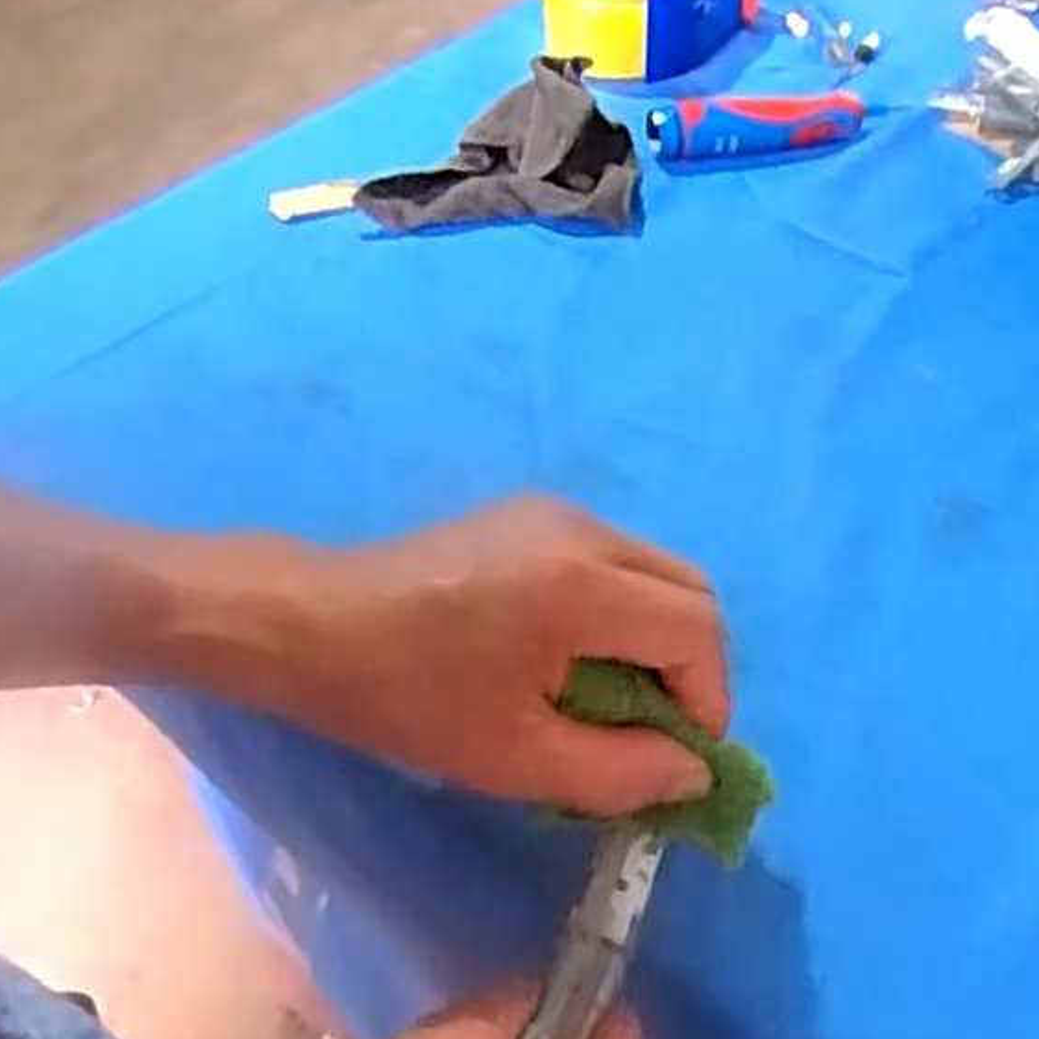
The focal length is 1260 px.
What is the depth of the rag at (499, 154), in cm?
69.0
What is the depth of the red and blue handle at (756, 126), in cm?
73.8
